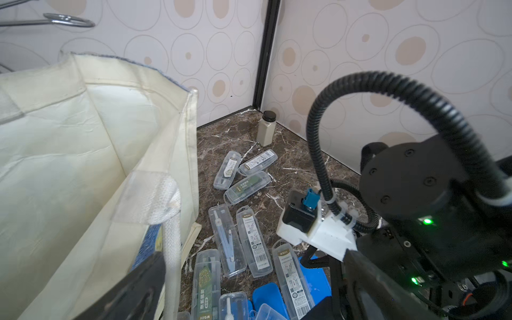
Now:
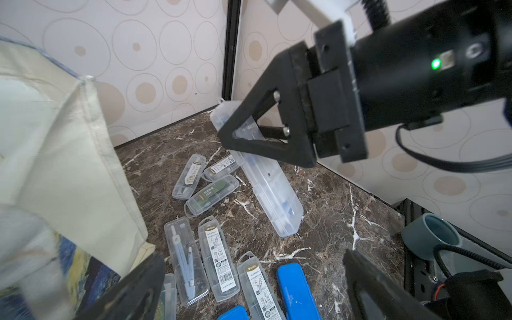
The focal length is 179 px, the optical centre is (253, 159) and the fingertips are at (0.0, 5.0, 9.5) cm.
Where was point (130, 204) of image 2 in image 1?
[194, 186]
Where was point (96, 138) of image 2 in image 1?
[188, 133]
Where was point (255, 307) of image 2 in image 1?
[284, 287]
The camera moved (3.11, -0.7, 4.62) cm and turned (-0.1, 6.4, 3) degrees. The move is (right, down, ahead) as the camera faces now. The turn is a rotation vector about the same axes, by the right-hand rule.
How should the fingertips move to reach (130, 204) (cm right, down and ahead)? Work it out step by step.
In image 1: (194, 186)
Lens distortion: small
With the camera's turn undone = (194, 186) rotated by (0.1, -6.4, -3) degrees = (173, 191)
Disparity in x = 173 - 130 = 43 px
Pixels from centre = 173 - 253 = -80 px
Depth = (focal length · move right - pixels from centre · move ahead) / disparity = (179 · 3.11 - (-80) · 4.62) / 43 = (556.69 - (-369.6)) / 43 = 926.29 / 43 = 21.5 cm
Right of the camera ≈ -14.8 cm
Down from the camera ≈ 5.1 cm
From the fingertips = (right, down, depth) - fingertips = (-14.8, 5.1, 21.5) - (0.0, 5.0, 9.5) = (-14.8, 0.1, 12.0) cm
If I closed now, would that point be between the fingertips? no
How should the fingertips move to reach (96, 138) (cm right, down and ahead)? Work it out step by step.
In image 1: (188, 133)
Lens distortion: small
With the camera's turn undone = (188, 133) rotated by (0.1, -6.4, -3) degrees = (163, 136)
Disparity in x = 163 - 96 = 67 px
Pixels from centre = 163 - 253 = -90 px
Depth = (focal length · move right - pixels from centre · move ahead) / disparity = (179 · 3.11 - (-90) · 4.62) / 67 = (556.69 - (-415.8)) / 67 = 972.49 / 67 = 14.5 cm
Right of the camera = (x - centre x) · depth / focal length = (96 - 253) · 14.5 / 179 = -12.7 cm
Down from the camera = (y - centre y) · depth / focal length = (138 - 159) · 14.5 / 179 = -1.7 cm
From the fingertips = (right, down, depth) - fingertips = (-12.7, -1.7, 14.5) - (0.0, 5.0, 9.5) = (-12.7, -6.7, 5.0) cm
If I closed now, would that point be between the fingertips? no
